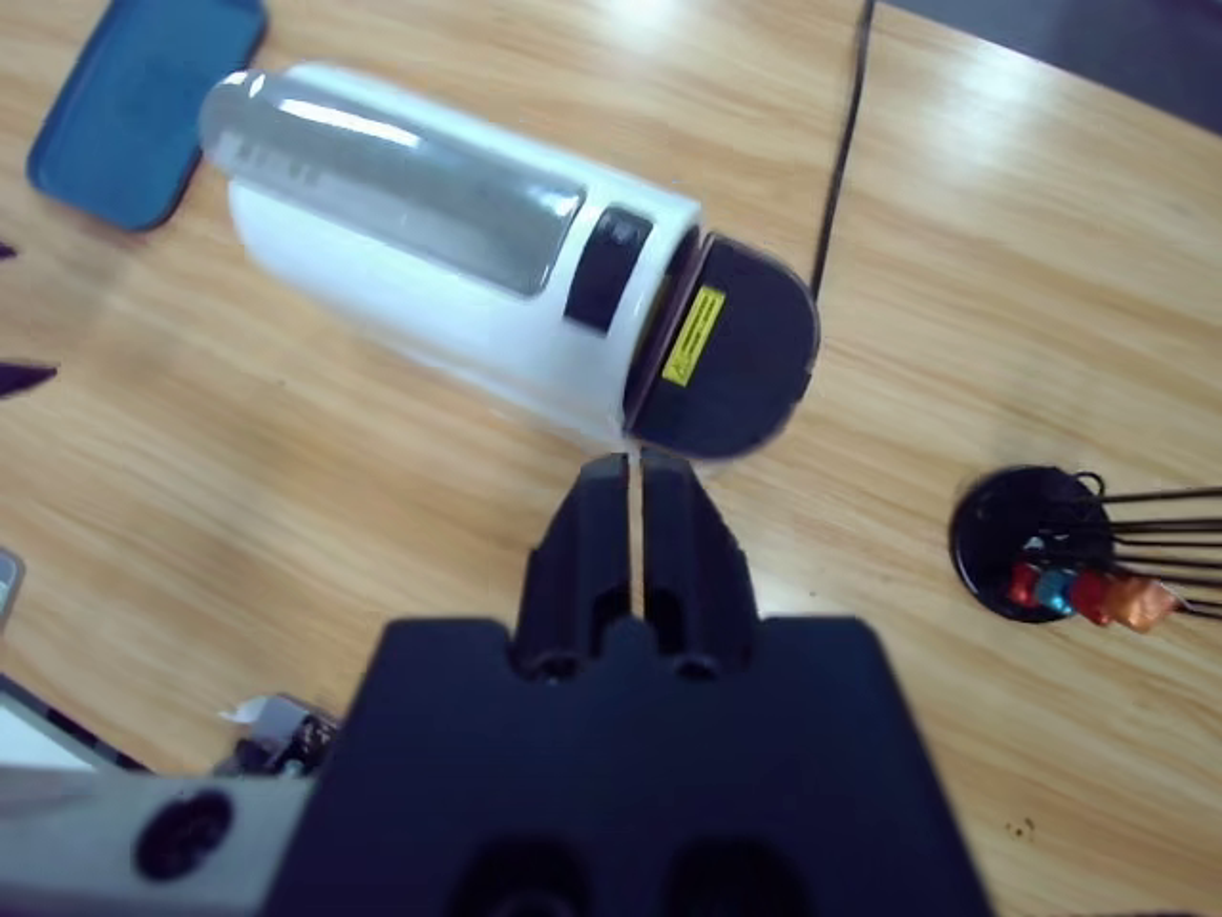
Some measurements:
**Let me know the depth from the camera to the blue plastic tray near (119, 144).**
49 cm

